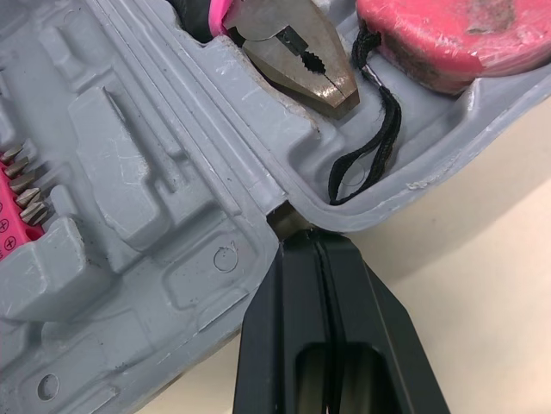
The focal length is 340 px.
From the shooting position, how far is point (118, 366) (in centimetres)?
10.1

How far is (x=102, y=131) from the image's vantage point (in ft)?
0.386

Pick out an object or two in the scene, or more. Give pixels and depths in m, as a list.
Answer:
- pink plastic tape measure (455, 35): 0.090 m

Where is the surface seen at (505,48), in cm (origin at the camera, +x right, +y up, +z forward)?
(5.8, 4.0, 8.5)

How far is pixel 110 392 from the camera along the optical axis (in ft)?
0.283

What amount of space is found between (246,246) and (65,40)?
127 mm

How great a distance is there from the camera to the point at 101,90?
0.123 metres

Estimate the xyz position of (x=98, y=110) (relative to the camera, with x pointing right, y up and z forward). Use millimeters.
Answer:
(-64, 35, 121)

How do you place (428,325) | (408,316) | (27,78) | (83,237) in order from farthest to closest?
(27,78), (83,237), (428,325), (408,316)

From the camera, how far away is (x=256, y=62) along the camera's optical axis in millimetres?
111

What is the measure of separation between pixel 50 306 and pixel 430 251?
4.53 inches

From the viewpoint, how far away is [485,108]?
8.6 cm

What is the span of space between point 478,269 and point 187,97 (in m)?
0.100

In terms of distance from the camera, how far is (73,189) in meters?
0.120

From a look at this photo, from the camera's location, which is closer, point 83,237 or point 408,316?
point 408,316

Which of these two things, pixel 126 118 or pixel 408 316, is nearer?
pixel 408 316

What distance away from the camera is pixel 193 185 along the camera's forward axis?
0.106m

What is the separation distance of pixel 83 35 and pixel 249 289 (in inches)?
5.36
